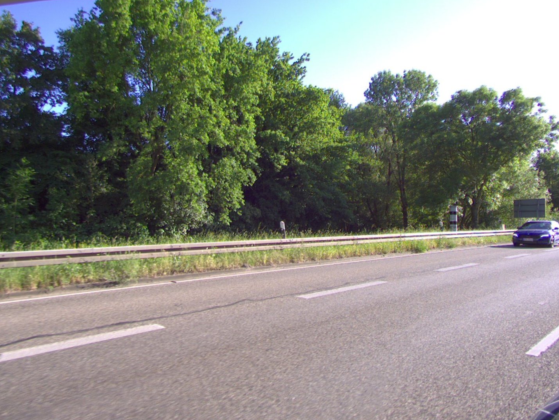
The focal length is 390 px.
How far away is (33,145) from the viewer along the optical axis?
21593mm

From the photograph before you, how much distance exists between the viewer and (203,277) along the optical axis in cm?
934

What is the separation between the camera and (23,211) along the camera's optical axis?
63.2 feet

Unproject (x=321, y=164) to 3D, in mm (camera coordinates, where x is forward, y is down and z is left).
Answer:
(29765, -3255, -3101)

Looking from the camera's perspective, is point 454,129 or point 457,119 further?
point 457,119

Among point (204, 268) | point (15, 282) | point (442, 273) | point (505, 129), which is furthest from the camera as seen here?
point (505, 129)

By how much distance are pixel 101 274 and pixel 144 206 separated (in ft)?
35.1

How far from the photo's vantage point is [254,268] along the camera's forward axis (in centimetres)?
1102

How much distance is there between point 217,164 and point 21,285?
1367cm

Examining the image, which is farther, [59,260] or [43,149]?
[43,149]

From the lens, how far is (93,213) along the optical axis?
18484mm

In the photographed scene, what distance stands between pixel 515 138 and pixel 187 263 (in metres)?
30.2

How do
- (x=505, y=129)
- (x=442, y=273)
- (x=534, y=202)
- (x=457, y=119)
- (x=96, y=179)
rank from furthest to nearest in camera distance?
(x=534, y=202)
(x=457, y=119)
(x=505, y=129)
(x=96, y=179)
(x=442, y=273)

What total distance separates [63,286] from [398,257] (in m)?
11.2

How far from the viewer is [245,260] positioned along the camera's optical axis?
11159 mm

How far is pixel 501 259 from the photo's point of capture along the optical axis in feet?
47.7

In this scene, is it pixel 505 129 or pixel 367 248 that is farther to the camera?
pixel 505 129

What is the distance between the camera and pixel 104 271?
8.28m

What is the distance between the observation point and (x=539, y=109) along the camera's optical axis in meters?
32.3

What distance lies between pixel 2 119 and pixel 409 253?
73.9 feet

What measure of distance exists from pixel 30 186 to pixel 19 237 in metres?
5.50

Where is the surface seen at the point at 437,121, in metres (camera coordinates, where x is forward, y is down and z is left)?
(35.40, -7.33, -13.48)

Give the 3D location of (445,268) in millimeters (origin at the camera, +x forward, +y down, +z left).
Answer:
(11642, 1602, -4696)
